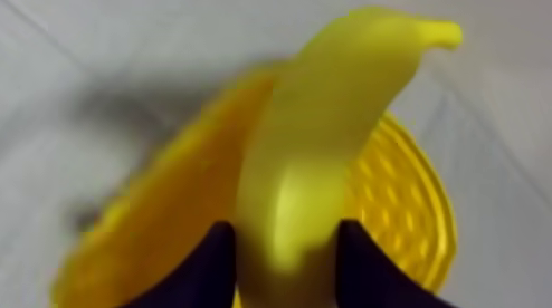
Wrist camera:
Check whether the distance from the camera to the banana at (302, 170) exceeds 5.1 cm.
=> Yes.
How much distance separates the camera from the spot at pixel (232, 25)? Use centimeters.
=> 32.3 cm.
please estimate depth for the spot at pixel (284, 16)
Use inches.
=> 13.3 in.
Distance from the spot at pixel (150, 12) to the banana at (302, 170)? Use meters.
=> 0.229 m.
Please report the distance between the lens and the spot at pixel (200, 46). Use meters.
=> 0.313 m.
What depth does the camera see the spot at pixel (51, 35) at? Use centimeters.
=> 27.3 cm.
